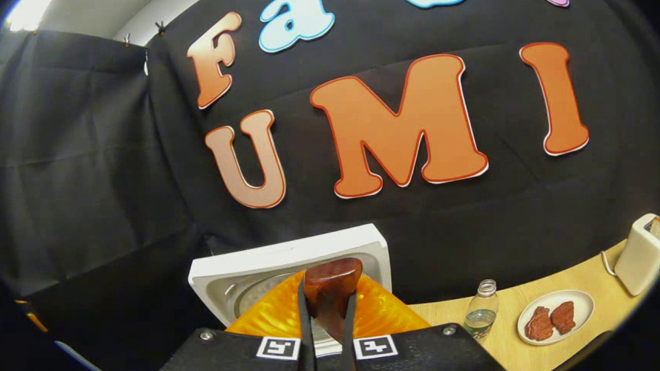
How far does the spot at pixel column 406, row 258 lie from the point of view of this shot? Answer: Estimated at 58.8 cm.
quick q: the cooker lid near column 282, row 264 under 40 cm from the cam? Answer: Yes
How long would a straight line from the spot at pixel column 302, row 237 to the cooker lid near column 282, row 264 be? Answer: Best guess: 48.6 cm.
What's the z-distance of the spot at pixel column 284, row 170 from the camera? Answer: Maybe 64.4 cm.
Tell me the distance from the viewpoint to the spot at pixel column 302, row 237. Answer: Approximately 70.7 cm.
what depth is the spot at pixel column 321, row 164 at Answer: It's about 59.6 cm away.
